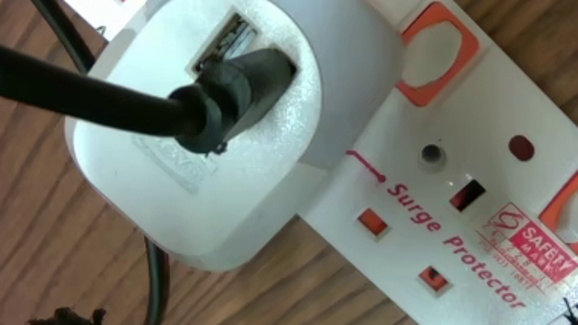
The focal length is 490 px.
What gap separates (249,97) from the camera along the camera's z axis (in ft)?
0.227

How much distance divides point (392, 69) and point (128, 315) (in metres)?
0.143

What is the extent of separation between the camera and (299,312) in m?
0.169

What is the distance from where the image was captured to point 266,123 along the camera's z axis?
0.088 m

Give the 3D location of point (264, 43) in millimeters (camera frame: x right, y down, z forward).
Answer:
(-4, -20, 85)

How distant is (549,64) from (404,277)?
7.0 cm

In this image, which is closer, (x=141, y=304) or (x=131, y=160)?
(x=131, y=160)

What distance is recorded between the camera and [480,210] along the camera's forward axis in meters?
0.117

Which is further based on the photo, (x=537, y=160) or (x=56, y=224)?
(x=56, y=224)

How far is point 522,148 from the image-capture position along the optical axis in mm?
112

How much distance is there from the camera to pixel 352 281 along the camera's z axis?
0.525ft

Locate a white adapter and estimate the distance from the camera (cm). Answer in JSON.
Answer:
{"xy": [217, 201], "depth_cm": 9.6}

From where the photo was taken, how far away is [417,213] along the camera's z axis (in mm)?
122

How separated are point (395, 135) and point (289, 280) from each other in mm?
71

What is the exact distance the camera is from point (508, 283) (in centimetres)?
12.0

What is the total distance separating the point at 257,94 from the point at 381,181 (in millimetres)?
59

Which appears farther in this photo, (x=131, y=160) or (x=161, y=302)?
(x=161, y=302)

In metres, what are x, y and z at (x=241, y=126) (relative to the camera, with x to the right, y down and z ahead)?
(-0.007, -0.005, 0.075)

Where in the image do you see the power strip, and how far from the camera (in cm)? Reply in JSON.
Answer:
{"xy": [512, 254], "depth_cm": 11.8}
